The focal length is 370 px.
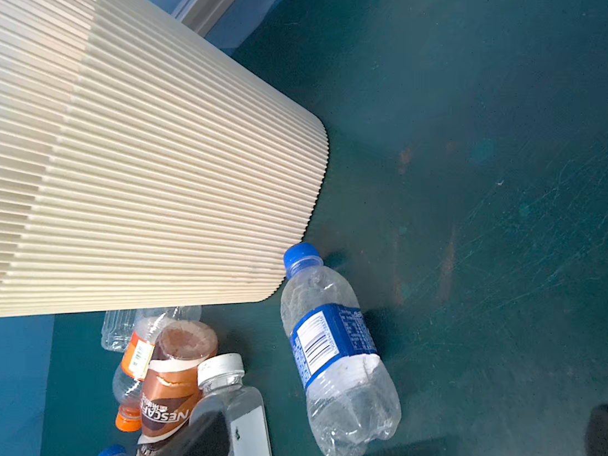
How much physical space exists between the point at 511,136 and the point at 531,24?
3.15 inches

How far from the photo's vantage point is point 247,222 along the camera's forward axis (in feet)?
1.085

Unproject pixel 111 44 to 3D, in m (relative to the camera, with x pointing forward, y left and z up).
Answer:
(0.240, 0.103, 0.097)

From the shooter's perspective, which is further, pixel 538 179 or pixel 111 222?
pixel 111 222

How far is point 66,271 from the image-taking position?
27.0 cm

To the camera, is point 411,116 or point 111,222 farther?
point 411,116

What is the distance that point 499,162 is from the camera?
237 millimetres

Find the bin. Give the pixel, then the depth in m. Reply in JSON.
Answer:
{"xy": [64, 170], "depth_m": 0.244}

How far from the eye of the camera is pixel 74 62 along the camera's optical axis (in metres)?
0.231

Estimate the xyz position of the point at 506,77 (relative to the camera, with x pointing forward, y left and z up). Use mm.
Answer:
(243, -148, 104)

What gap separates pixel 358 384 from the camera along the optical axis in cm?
24.7

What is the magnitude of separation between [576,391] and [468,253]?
10.1 cm

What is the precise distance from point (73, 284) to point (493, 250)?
0.271m

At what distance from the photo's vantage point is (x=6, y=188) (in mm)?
234

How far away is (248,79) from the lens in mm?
312

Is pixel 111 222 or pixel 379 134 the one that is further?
pixel 379 134

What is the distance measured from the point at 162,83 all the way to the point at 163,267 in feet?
0.399

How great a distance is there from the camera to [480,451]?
0.717ft
